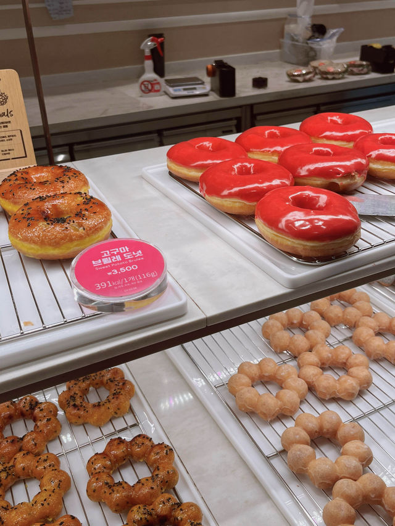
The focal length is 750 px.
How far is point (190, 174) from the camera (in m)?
1.48
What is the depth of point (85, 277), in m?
1.15
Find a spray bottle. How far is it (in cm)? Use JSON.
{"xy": [149, 74], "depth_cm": 297.0}
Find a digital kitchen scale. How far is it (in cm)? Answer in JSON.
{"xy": [186, 87], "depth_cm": 293.9}
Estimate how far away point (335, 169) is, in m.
1.39
